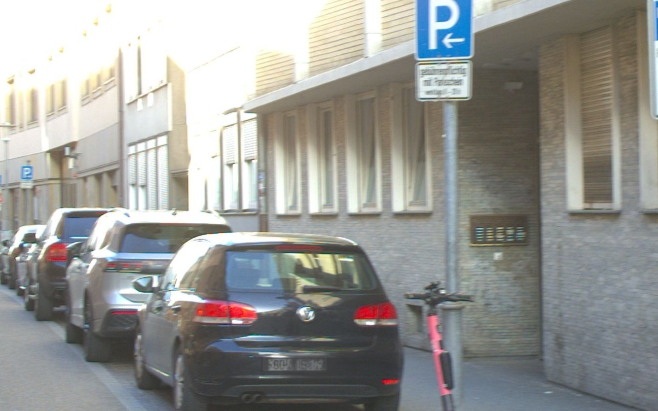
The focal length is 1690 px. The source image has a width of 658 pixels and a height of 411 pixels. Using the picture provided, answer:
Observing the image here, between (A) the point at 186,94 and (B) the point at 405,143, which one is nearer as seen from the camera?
(B) the point at 405,143

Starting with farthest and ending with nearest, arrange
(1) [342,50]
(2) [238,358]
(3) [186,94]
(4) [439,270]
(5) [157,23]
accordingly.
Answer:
(5) [157,23] → (3) [186,94] → (1) [342,50] → (4) [439,270] → (2) [238,358]

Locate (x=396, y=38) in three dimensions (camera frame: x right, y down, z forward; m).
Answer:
(0.72, -1.78, 18.08)

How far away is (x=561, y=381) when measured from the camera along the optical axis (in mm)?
16059

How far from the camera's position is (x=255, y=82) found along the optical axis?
2768 centimetres

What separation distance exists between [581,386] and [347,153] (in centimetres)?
894

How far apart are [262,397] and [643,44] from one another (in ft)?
13.2

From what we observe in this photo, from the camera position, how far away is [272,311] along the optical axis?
12566mm

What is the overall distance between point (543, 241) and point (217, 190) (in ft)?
48.8

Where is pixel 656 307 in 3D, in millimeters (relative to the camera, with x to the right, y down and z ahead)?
(2520, 779, 12954)

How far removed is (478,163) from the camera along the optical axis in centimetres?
1775

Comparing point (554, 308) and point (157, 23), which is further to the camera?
point (157, 23)

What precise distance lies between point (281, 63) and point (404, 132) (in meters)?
5.07

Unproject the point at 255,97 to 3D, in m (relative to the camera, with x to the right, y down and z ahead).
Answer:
(-1.21, -1.76, 27.73)

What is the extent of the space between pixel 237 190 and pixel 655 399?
17893 mm

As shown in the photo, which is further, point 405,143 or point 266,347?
point 405,143

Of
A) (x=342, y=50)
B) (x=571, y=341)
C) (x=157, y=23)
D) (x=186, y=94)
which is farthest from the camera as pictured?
(x=157, y=23)

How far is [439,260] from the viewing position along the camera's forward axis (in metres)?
19.0

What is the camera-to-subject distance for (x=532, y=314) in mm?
17836

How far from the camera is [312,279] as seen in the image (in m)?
12.7

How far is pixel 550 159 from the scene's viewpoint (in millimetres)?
17855

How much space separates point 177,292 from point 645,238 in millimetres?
4266

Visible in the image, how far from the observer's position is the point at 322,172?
76.5 feet
